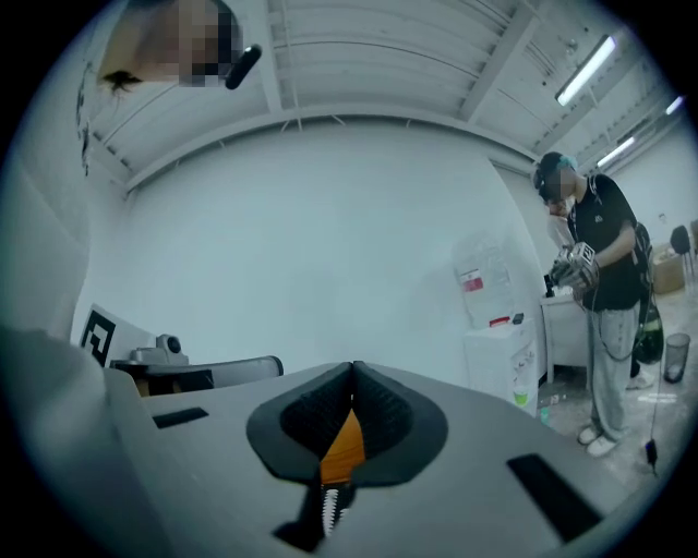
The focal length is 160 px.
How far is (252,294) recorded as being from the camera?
83.9 cm

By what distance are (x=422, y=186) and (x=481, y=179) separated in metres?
0.776

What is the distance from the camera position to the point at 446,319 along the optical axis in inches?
35.21

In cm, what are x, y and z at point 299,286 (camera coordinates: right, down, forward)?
(-28.8, 2.0, 86.9)

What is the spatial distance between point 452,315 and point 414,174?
1062 millimetres

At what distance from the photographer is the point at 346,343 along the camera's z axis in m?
0.832

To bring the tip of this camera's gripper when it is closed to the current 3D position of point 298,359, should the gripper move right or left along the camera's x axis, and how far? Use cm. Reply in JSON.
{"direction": "left", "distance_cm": 27.7}

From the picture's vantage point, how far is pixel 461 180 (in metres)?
1.138

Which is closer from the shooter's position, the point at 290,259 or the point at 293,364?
the point at 293,364

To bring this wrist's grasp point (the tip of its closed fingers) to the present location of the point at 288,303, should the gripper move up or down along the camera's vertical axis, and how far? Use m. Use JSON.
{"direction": "down", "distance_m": 0.061}

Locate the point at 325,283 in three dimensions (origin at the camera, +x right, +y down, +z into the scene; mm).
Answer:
(-145, 8, 882)

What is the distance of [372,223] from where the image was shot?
97.4 cm

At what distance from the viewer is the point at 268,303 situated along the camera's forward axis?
0.838 metres

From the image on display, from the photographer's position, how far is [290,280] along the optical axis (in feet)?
2.857

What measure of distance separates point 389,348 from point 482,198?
146.8 centimetres

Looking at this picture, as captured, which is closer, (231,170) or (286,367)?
(286,367)

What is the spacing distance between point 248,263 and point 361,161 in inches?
42.22

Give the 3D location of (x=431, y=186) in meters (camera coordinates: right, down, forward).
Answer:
(0.607, -0.734, 1.081)

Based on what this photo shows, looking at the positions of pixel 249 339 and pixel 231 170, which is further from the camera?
pixel 231 170

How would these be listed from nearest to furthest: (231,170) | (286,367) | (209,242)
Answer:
(286,367) → (209,242) → (231,170)

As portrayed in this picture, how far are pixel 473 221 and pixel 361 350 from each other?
1240mm

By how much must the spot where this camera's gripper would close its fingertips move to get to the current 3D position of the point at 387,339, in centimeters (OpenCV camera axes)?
(20.0, 25.8, 74.6)

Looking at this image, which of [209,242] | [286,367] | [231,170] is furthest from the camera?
[231,170]

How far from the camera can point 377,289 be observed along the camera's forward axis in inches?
35.41

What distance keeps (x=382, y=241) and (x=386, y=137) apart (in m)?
1.070

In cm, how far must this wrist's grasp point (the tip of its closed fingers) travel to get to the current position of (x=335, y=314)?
76.4

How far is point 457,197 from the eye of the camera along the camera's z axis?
3.567ft
